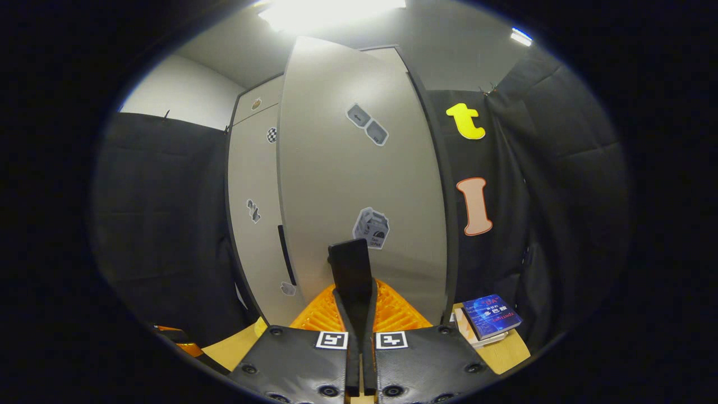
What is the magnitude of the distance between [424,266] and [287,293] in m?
0.332

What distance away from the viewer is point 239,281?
860 mm

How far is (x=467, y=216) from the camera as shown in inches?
30.25

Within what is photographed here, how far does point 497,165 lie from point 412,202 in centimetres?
83.7

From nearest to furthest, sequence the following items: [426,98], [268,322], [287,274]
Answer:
[426,98], [287,274], [268,322]

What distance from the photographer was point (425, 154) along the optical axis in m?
0.272

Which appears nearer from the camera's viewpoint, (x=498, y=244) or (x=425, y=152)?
(x=425, y=152)

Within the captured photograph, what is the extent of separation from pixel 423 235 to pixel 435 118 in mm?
235

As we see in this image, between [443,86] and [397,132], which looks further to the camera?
[443,86]

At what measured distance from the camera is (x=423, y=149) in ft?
0.893

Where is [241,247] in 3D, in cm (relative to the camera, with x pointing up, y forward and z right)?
(-12.8, 38.9, -32.1)

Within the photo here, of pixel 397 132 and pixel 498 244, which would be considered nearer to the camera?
pixel 397 132

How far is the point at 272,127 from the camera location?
14.32 inches

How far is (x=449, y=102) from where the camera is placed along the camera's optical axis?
797mm

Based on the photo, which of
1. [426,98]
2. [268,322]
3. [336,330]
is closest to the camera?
[336,330]

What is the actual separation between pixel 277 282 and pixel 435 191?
0.420 m

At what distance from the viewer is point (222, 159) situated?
1.018 metres

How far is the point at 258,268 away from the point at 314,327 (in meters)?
0.400

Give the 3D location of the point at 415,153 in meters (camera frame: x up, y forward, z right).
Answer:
(0.096, 0.273, 0.087)

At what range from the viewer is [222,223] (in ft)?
2.959

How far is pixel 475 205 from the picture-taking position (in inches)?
30.03

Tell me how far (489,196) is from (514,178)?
0.646 ft

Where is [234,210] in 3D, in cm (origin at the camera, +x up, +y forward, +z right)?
(-1.4, 38.5, -33.3)
